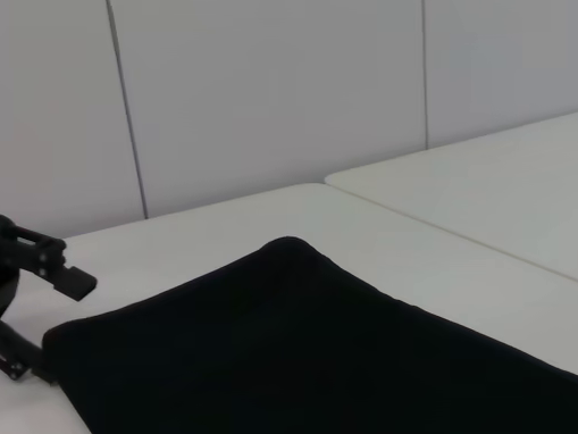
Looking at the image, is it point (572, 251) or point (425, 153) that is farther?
point (425, 153)

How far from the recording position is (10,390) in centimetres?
45.1

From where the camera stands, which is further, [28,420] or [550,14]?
[550,14]

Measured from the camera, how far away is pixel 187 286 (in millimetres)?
554

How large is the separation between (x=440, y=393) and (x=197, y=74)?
0.491 metres

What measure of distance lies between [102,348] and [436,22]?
628mm

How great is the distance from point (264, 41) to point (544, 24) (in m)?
0.440

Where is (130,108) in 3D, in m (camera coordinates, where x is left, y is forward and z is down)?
(0.171, 0.745, -0.117)

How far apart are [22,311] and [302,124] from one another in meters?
0.408

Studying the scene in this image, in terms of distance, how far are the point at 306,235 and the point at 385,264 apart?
11.0cm

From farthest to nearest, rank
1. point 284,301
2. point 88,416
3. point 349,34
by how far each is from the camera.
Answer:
1. point 349,34
2. point 284,301
3. point 88,416

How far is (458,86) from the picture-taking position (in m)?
0.936

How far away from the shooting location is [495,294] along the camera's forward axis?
507 mm

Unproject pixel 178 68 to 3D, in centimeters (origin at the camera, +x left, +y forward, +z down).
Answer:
(12.1, 75.7, -16.3)

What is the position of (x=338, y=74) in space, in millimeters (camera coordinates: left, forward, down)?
(-62, 847, -177)

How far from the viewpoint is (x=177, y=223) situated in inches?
29.31

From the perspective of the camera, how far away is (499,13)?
0.932m

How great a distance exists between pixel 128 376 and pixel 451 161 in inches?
21.92

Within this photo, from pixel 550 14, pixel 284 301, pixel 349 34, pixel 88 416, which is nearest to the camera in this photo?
pixel 88 416

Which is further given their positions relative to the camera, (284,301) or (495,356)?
(284,301)

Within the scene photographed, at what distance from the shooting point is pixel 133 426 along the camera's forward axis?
0.391m

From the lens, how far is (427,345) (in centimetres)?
44.4

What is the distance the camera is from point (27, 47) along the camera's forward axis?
2.249 feet
